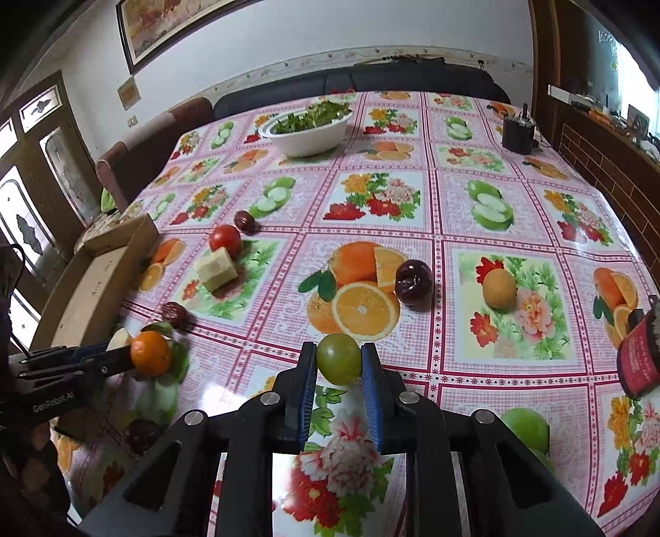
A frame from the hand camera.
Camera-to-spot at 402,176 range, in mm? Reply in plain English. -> 271 mm from the camera.
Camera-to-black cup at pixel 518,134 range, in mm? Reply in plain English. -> 272 mm from the camera.
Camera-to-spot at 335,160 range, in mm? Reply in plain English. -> 323 mm from the camera.
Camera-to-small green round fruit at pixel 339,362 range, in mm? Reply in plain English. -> 113 mm from the camera.
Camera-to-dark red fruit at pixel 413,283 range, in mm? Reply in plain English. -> 153 mm from the camera.
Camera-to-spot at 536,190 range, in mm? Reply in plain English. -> 219 mm from the camera.
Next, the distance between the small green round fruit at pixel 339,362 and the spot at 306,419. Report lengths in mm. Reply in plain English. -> About 42 mm.
